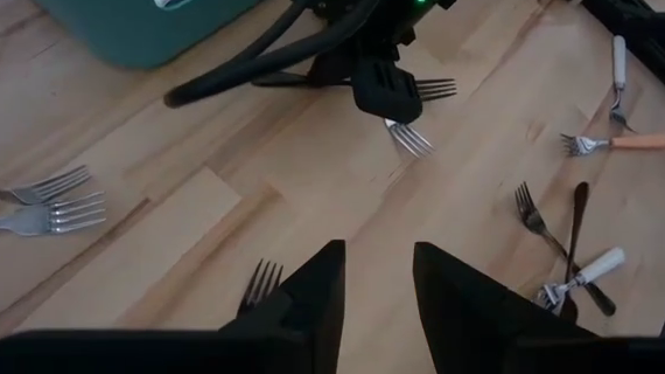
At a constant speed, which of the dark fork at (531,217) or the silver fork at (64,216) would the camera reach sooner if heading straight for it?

the silver fork

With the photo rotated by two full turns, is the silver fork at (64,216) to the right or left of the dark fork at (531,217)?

left

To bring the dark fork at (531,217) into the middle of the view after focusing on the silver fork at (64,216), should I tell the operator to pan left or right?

right

